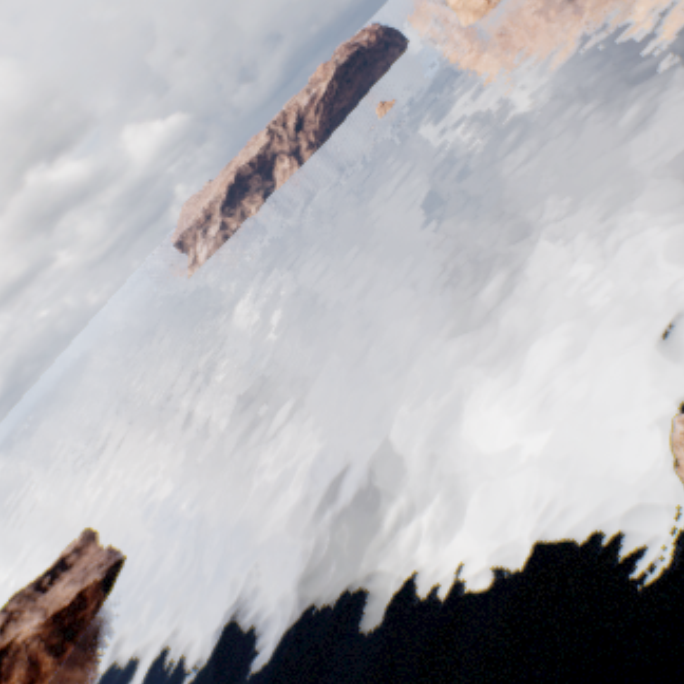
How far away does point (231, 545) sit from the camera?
64.0 metres

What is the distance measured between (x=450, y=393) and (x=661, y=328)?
55.2ft

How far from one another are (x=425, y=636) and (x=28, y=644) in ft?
183

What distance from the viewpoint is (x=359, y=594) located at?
45.5 m

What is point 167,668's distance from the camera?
58.6m

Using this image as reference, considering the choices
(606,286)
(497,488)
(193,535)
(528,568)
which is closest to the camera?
(528,568)

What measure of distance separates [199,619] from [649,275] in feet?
144

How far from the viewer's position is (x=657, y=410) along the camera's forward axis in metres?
35.8

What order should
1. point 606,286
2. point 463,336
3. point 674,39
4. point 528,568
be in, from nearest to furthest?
point 528,568 < point 606,286 < point 463,336 < point 674,39

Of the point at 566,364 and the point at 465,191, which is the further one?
the point at 465,191

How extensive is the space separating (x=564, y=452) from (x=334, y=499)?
21.4m

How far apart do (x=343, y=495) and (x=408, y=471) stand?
23.5 feet

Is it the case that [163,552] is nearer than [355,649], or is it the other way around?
[355,649]

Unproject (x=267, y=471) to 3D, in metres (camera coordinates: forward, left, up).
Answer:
(68.41, 7.25, -11.86)

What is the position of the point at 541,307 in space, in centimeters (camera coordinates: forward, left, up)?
(4967, -1447, 287)

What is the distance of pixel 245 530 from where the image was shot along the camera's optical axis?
63.6 m

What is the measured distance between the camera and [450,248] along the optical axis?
69136mm

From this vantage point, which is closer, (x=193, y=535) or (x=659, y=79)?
(x=659, y=79)

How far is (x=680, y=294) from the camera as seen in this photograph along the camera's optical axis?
39.5 metres

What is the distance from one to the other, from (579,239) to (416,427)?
18.8 m

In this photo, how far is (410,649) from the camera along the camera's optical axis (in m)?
39.2

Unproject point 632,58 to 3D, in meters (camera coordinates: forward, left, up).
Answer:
(64.91, -29.44, 28.80)

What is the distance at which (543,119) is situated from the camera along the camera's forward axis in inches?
2850
